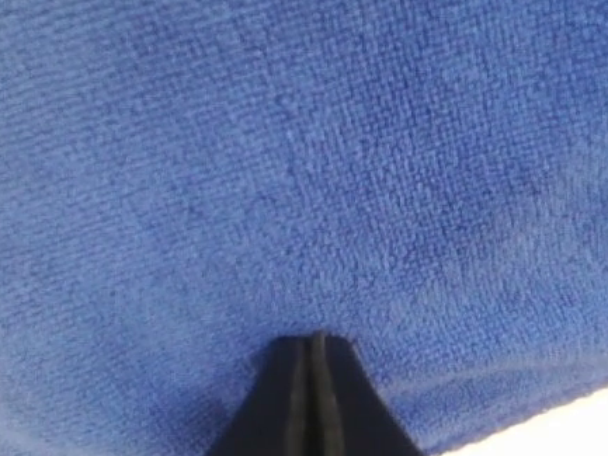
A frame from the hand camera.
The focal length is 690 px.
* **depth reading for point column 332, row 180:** 0.103 m
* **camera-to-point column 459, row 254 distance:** 0.112 m
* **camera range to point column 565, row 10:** 0.100 m
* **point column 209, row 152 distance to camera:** 0.097 m
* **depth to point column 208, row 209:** 0.101 m
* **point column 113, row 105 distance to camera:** 0.092 m
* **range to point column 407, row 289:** 0.113 m
